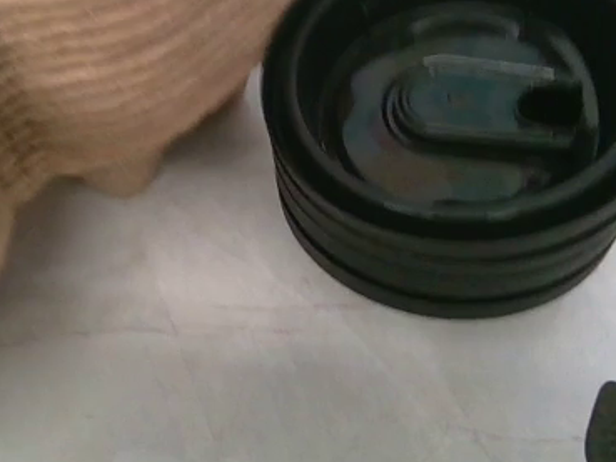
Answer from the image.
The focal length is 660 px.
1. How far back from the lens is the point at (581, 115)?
14.8 cm
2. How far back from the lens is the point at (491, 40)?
16.8 cm
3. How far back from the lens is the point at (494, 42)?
16.7 cm
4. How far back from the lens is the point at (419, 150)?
15.5 cm
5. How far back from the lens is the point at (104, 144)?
14.8 cm
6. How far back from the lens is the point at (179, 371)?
16.4 cm
